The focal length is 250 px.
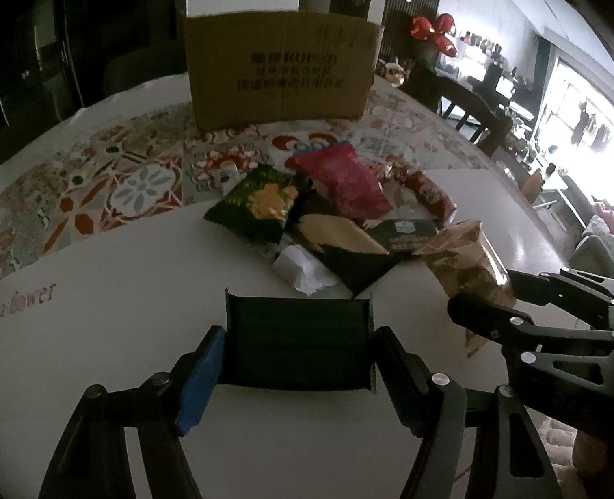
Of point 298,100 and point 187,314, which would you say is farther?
point 298,100

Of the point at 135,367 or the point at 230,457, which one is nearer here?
the point at 230,457

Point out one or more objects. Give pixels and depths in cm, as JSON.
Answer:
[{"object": "dark green snack packet", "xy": [299, 342], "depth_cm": 11.5}, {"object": "green chip bag", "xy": [258, 200], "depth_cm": 16.3}, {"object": "patterned tile cloth", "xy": [112, 184], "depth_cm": 20.4}]

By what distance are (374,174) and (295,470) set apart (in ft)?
0.699

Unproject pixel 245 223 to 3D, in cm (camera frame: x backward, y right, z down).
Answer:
(-15.4, -3.8, -1.7)

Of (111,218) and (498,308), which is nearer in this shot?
(498,308)

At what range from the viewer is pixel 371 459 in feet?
0.317

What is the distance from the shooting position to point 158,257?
0.158m

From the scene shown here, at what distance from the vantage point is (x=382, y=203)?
19.8cm

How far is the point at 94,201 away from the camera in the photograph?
18.8 centimetres

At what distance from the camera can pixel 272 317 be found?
119 millimetres

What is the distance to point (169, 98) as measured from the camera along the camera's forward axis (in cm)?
35.8

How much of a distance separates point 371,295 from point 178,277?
0.129 meters

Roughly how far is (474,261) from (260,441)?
152 mm

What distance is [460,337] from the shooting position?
145mm

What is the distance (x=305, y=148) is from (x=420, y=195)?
129 millimetres

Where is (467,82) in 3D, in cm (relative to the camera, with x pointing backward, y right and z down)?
(-225.5, 213.6, -226.2)

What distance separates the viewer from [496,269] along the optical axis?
0.382 ft
